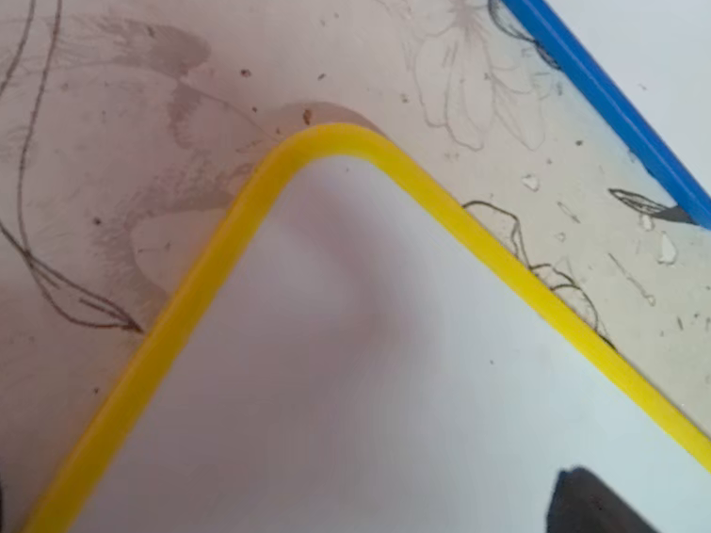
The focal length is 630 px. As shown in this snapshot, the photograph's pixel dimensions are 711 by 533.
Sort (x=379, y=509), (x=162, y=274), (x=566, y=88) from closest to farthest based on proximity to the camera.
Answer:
(x=162, y=274), (x=379, y=509), (x=566, y=88)

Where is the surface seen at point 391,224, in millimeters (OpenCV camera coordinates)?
(6, -9, 130)

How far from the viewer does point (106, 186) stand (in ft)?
0.334

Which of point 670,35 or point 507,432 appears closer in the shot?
point 507,432

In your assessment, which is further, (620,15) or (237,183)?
(620,15)

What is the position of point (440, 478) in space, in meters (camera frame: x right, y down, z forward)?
(0.015, 0.038, 0.137)

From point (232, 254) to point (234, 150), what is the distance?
18 millimetres

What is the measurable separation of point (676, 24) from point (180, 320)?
0.144 m

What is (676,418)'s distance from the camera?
17.2 cm

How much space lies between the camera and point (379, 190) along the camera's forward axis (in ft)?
0.420

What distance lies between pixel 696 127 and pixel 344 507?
0.410 ft

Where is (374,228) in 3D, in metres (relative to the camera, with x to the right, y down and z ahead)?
(0.003, -0.008, 0.128)

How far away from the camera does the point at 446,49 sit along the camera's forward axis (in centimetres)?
13.5

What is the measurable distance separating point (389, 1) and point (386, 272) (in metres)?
0.053

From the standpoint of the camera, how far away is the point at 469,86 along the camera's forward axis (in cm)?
13.9

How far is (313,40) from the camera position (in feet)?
0.392

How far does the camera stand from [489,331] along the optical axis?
14.3 centimetres

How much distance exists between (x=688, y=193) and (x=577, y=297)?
42 mm

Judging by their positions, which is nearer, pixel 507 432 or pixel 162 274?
pixel 162 274

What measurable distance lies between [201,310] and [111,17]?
0.165ft

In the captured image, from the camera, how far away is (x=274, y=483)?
12.0 cm

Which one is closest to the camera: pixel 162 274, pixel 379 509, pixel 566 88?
pixel 162 274

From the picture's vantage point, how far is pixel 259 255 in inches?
4.57
